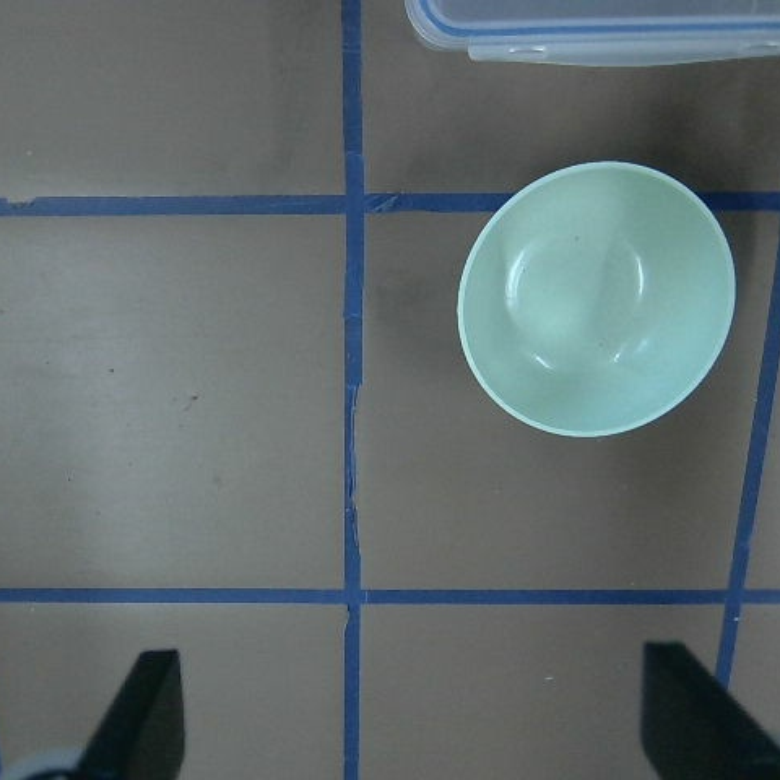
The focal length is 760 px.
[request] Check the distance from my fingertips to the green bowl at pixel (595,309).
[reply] 30.4 centimetres
